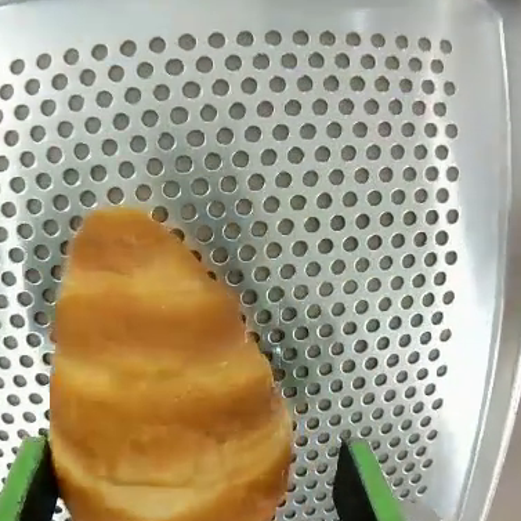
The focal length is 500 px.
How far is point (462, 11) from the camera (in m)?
0.12
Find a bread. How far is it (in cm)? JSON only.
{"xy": [170, 423], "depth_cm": 11.7}
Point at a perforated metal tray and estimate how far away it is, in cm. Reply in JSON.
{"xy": [329, 126], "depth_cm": 13.9}
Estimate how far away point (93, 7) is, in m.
0.12
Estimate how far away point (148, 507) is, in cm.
11.8
